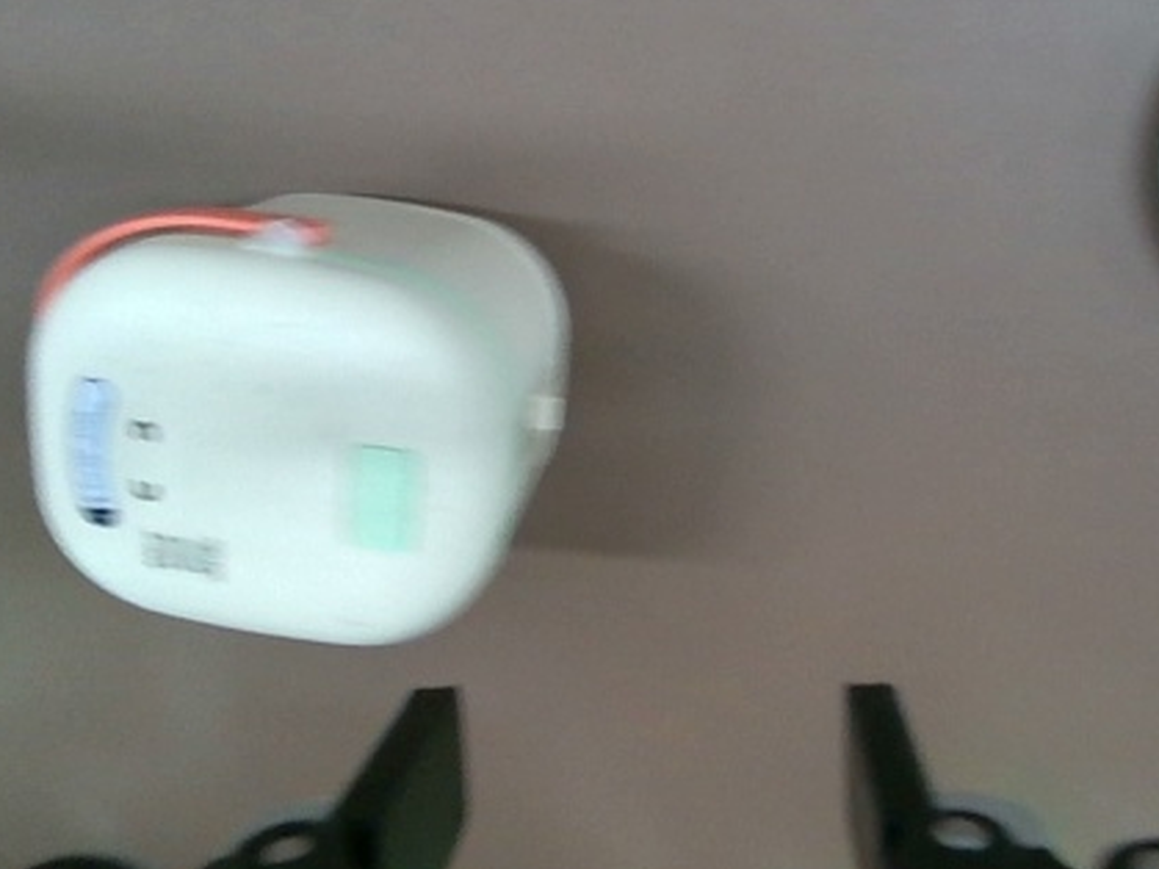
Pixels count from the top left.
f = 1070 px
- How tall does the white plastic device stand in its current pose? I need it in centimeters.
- roughly 17.7 cm
